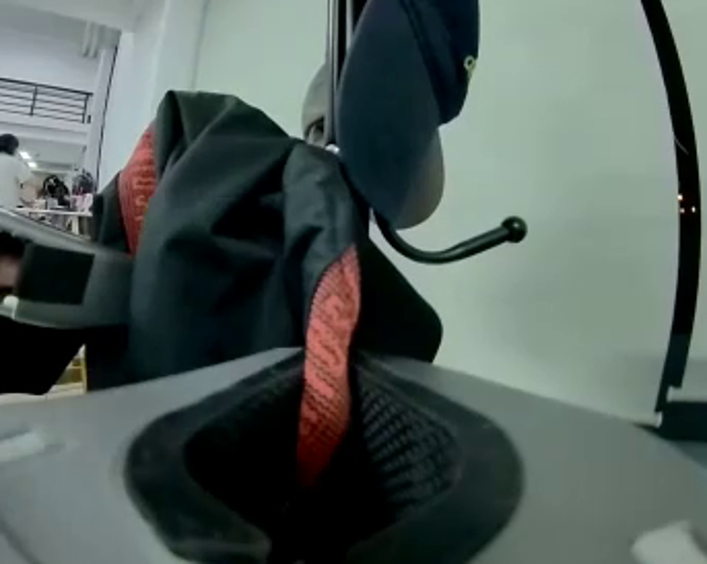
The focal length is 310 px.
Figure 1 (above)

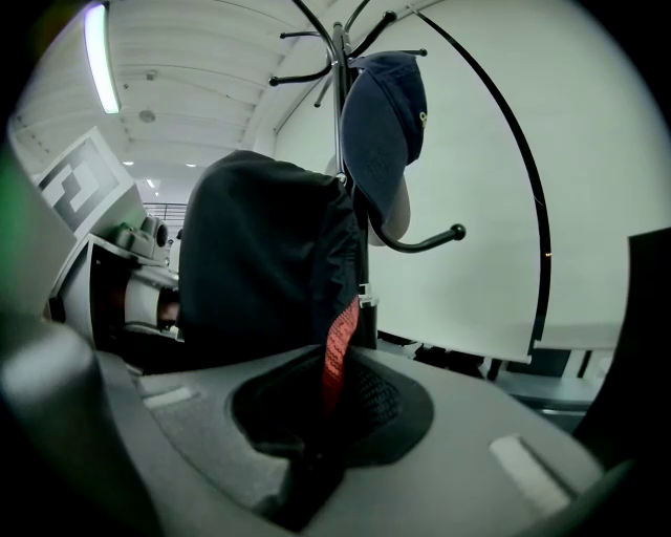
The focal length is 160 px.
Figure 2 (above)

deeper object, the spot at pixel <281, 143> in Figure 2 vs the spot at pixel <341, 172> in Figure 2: spot at pixel <281, 143> in Figure 2
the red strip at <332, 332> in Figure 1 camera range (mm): 102
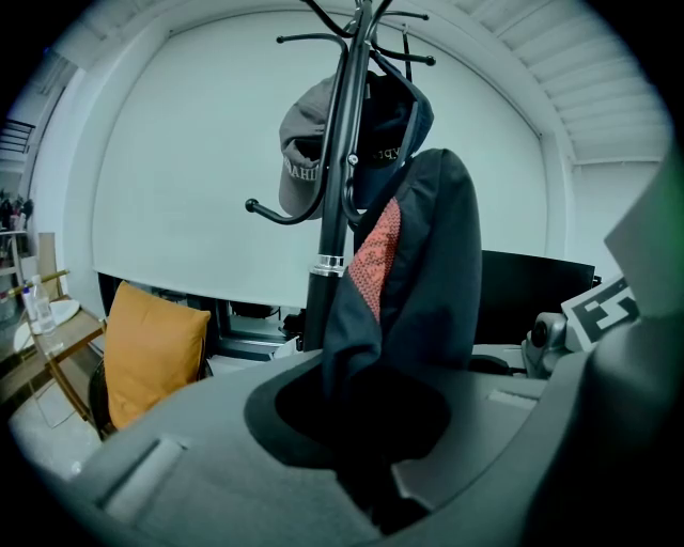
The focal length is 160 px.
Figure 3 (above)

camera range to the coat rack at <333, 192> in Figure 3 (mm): 169
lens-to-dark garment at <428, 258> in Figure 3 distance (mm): 85
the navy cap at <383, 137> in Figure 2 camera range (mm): 105
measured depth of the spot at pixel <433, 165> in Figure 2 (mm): 405
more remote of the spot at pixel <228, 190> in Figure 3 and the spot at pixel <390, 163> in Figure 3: spot at pixel <228, 190> in Figure 3
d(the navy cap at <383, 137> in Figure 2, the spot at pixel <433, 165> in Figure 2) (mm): 457
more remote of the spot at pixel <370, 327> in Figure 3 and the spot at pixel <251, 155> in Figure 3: spot at pixel <251, 155> in Figure 3
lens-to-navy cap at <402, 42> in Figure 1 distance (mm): 128
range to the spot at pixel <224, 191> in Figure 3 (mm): 464
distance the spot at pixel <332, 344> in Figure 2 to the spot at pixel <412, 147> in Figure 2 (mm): 188
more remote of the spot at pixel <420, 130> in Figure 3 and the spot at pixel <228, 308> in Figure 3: spot at pixel <228, 308> in Figure 3
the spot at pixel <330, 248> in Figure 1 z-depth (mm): 108
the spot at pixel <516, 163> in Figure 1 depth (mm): 458
